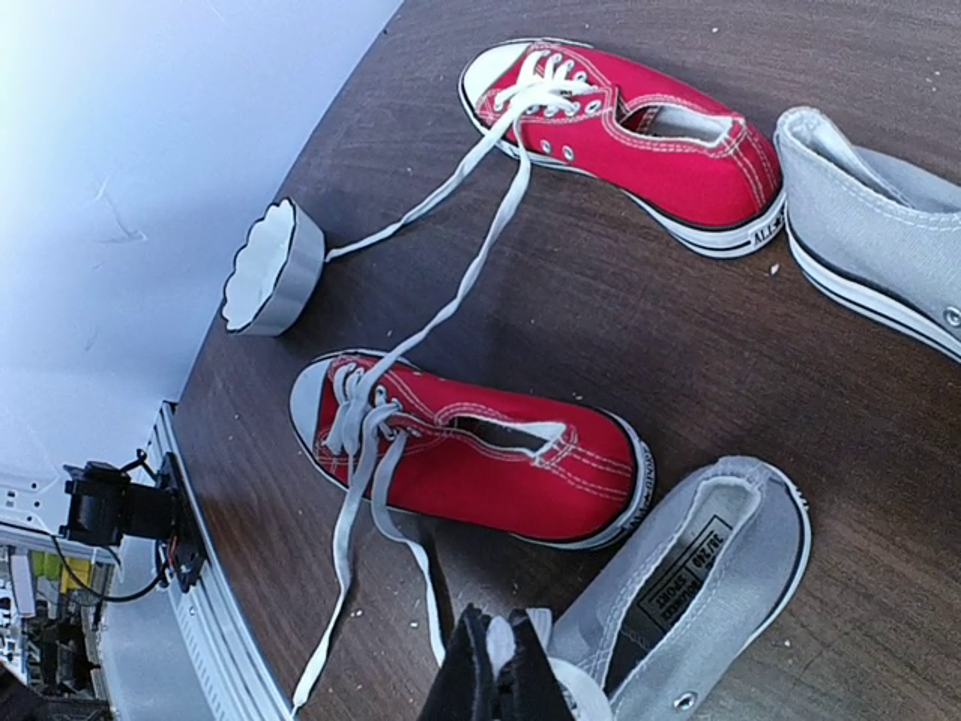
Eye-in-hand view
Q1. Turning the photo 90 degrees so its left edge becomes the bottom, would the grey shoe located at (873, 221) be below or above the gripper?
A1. above

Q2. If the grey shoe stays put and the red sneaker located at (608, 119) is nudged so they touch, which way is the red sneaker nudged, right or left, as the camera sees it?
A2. right

